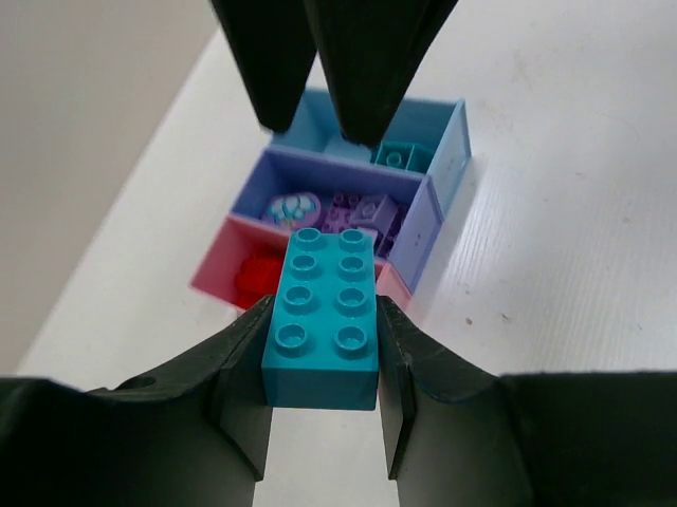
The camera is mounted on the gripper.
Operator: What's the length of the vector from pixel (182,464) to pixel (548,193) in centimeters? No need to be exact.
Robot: 36 cm
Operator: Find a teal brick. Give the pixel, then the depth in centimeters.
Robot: (322,316), 13 cm
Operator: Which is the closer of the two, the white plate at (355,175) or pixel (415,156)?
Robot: not in the image
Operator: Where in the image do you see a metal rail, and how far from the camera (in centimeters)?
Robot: no metal rail visible
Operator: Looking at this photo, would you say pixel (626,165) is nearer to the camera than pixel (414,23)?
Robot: no
